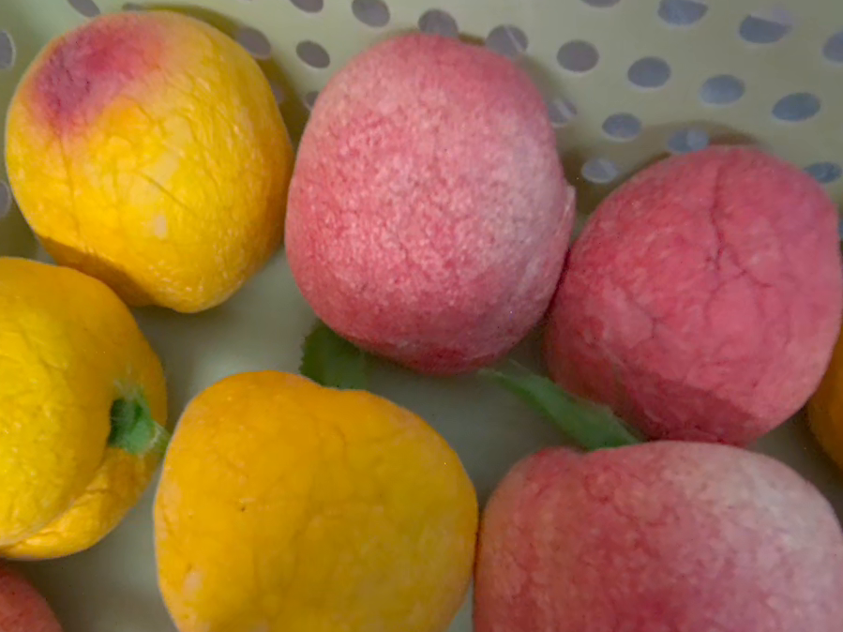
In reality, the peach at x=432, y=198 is 59 mm wide.
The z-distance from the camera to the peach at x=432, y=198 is 118 mm.
